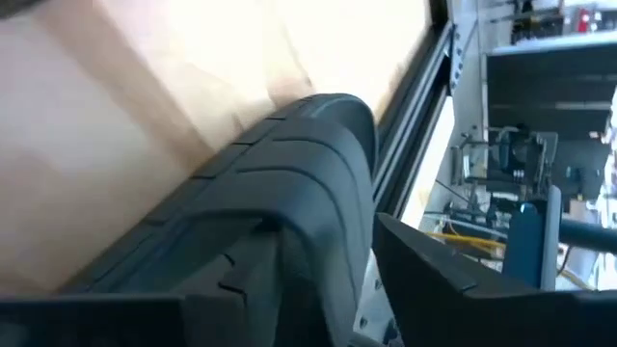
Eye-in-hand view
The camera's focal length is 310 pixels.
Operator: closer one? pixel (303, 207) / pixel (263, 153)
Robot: pixel (303, 207)
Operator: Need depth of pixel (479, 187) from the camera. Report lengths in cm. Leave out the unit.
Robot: 361.2
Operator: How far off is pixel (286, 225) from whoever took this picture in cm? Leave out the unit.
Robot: 8.9
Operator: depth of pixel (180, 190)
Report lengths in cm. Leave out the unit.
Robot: 12.1
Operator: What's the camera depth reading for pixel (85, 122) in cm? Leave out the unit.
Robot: 9.7
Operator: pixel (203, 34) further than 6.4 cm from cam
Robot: yes
